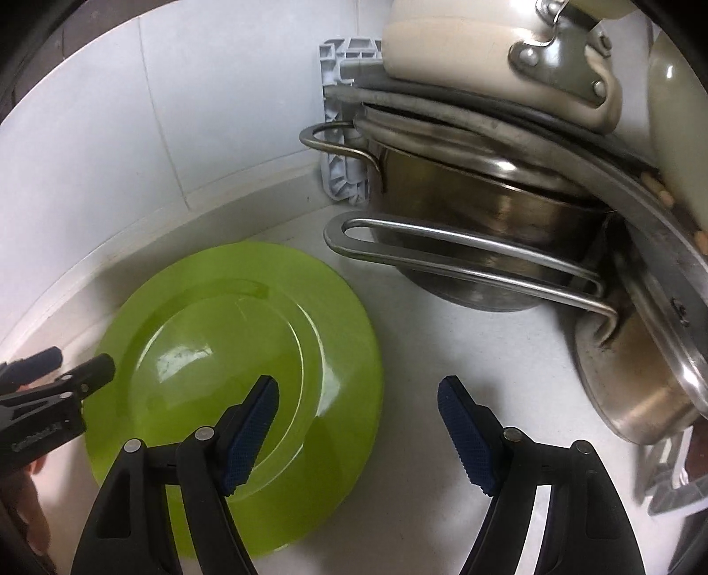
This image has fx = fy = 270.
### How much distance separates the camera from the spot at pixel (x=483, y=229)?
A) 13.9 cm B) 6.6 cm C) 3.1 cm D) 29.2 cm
A

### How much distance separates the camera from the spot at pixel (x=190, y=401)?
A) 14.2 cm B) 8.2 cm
A

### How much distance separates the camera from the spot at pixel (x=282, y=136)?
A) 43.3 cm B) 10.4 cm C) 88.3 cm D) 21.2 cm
D

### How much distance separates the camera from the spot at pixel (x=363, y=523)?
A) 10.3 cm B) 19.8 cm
A

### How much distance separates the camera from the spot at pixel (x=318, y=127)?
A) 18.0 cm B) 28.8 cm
A

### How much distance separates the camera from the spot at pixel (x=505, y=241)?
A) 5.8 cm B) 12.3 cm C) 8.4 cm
B

